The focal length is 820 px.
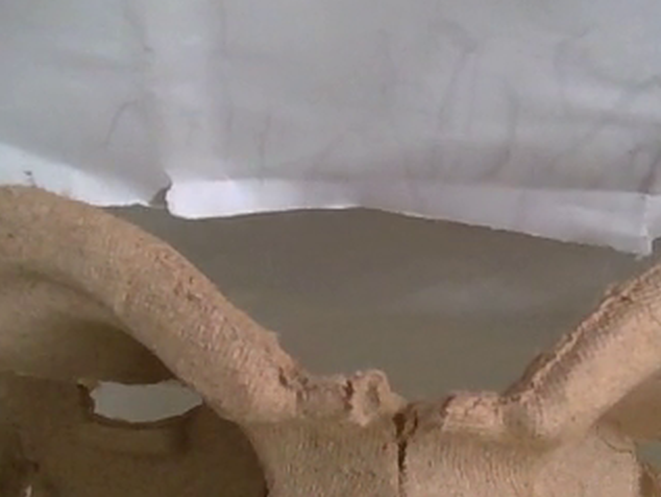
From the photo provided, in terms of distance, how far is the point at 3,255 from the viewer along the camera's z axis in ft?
0.269

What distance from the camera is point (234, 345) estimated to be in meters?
0.073

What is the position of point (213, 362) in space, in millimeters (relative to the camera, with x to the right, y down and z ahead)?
(-10, 10, 73)

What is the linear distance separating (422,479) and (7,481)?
3.02 inches

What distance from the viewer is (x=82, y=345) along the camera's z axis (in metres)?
0.100

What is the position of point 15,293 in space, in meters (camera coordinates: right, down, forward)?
(-0.033, 0.005, 0.088)

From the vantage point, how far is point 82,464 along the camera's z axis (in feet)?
0.380

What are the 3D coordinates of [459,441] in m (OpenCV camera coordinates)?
(0.011, 0.017, 0.071)

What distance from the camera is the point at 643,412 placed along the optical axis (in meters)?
0.095

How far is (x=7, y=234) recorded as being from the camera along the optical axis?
8.1 centimetres

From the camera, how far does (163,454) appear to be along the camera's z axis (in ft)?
0.358

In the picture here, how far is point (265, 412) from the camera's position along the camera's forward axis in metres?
0.072

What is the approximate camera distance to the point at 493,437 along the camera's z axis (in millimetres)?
70

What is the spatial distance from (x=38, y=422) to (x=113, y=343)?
2.9 cm
